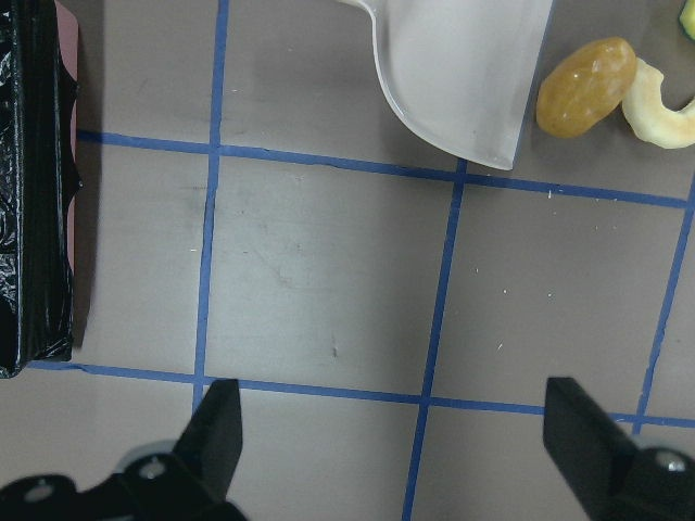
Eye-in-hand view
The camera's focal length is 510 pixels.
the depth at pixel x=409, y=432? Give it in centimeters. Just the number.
54.8
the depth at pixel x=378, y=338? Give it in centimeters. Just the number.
52.5
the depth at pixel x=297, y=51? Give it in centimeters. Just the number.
46.7
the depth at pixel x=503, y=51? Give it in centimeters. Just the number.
47.4
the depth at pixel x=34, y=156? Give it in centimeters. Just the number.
39.0
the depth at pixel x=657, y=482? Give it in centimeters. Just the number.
9.7
